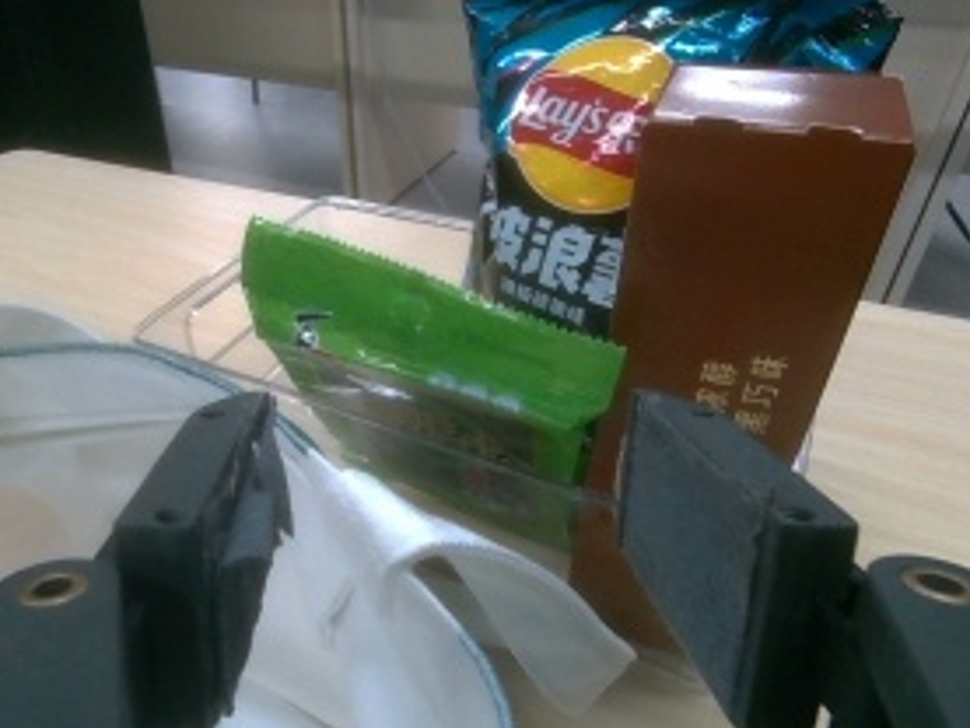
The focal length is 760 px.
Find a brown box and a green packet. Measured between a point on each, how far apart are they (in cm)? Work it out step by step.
Brown box: at (775, 145), depth: about 15.8 cm
Green packet: at (460, 390), depth: about 21.5 cm
Offset across the image: about 7.8 cm
Depth offset = 21.5 - 15.8 = 5.7 cm
Total distance = sqrt(offset across the image^2 + depth offset^2) = sqrt(7.8^2 + 5.7^2) = 9.7 cm
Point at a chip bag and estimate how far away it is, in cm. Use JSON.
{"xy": [579, 40], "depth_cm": 25.7}
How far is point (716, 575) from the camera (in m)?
0.078
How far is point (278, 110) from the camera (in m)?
2.599
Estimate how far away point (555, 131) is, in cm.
25.8
